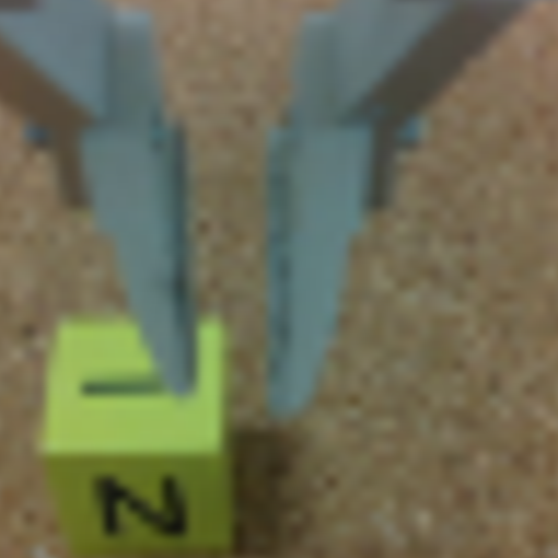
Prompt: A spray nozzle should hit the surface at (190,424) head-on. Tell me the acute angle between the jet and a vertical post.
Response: 2 degrees

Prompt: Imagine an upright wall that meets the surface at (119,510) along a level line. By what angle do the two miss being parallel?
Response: 0 degrees

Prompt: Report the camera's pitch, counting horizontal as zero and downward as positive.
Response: 47 degrees

